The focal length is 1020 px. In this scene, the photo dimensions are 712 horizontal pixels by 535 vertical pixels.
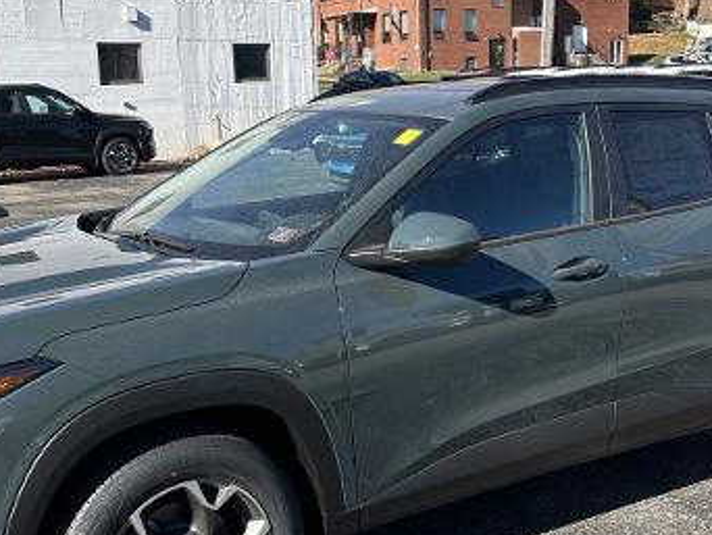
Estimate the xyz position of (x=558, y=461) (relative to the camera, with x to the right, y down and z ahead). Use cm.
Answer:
(72, 69, 359)

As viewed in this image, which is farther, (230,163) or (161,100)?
(161,100)

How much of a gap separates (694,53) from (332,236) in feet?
161

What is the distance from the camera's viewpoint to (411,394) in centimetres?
312

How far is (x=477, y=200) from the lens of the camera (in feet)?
11.1

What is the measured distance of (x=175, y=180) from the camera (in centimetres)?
427

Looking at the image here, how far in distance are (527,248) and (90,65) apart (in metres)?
18.9

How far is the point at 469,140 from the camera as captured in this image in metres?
3.42

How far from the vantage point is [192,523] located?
2.87m

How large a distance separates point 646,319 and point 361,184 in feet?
3.91

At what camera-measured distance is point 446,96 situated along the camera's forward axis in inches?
145

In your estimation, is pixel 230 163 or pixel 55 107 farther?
pixel 55 107

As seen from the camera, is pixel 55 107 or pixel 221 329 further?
pixel 55 107

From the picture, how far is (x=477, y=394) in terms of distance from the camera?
327cm

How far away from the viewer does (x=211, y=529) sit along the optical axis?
2.90 metres

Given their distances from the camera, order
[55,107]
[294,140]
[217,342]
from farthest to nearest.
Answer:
[55,107] → [294,140] → [217,342]

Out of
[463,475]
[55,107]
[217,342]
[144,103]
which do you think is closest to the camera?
[217,342]

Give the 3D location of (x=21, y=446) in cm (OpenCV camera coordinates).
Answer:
(-84, 45, 254)

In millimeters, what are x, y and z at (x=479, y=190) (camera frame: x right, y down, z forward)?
(413, -255, 3407)

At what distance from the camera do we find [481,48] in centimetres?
5982

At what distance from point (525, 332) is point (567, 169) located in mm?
659

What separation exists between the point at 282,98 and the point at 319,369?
68.2 ft

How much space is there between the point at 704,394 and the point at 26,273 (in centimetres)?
255
